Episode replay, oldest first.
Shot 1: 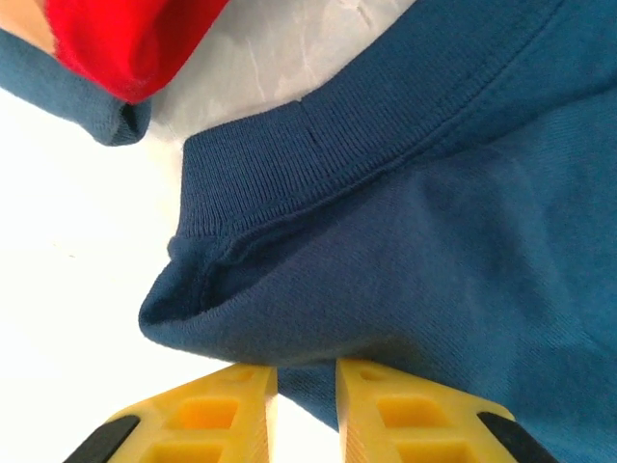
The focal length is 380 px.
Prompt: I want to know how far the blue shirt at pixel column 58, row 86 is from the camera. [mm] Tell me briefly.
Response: 68 millimeters from the camera.

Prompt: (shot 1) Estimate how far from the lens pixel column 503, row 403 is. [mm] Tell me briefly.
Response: 86 millimeters from the camera.

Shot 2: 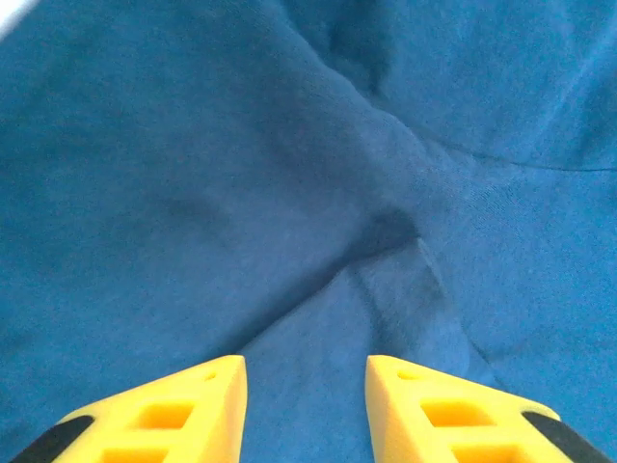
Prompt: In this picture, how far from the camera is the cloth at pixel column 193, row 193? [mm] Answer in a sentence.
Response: The depth is 128 millimeters.

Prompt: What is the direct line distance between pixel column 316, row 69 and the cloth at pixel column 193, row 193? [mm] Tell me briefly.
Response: Around 58 millimeters.

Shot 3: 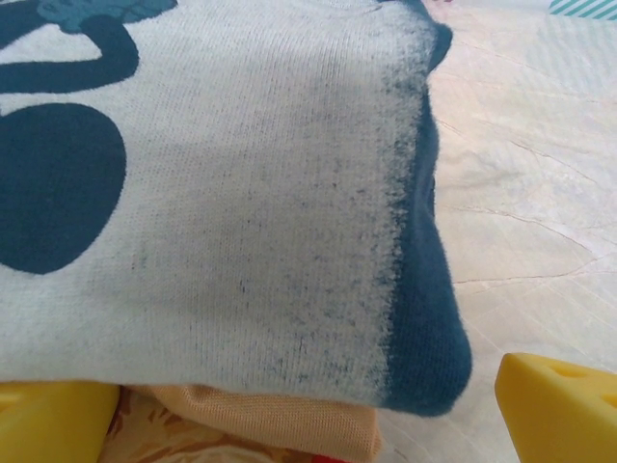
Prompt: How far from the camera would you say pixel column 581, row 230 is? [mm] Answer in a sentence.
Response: Pixel column 581, row 230 sits about 194 millimeters away.

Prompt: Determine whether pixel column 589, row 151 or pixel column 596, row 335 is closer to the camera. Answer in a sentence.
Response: Pretty sure it's pixel column 596, row 335.

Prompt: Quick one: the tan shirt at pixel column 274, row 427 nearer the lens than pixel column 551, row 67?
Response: Yes

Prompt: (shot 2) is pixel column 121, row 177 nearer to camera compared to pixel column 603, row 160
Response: Yes

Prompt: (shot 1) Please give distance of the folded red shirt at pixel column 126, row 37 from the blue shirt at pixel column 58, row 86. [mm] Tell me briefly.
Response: approx 32 millimeters

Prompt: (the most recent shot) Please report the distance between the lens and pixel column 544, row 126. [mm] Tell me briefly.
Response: About 246 millimeters from the camera.

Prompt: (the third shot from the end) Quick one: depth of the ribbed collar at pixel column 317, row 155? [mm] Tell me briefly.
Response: 84 millimeters.

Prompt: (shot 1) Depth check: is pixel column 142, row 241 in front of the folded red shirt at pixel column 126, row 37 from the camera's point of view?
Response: No

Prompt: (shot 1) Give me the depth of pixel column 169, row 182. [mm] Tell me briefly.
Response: 97 millimeters.

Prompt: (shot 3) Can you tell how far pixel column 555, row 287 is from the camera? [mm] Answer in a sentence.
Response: It's about 172 millimeters away.

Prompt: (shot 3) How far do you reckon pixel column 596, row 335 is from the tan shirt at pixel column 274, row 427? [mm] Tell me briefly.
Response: About 155 millimeters apart.

